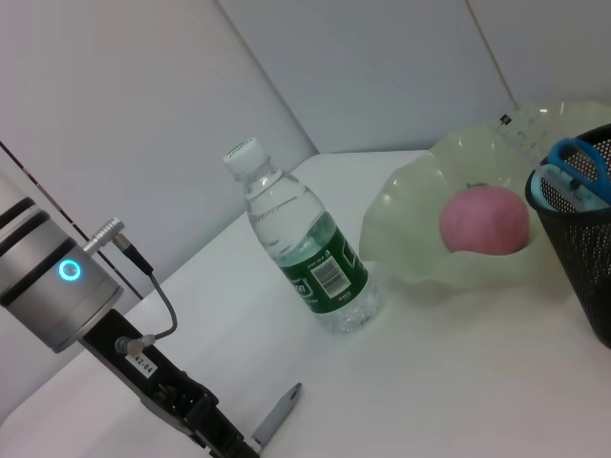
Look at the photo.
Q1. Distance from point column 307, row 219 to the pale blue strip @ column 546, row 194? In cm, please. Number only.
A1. 18.7

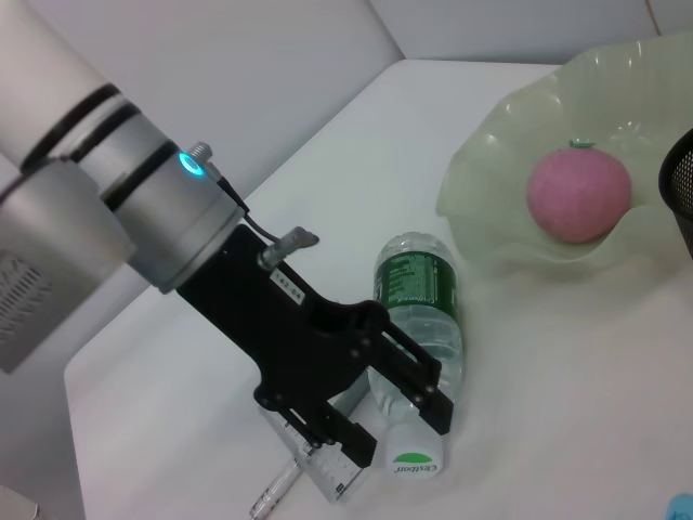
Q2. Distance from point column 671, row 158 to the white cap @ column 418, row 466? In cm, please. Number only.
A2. 20.1

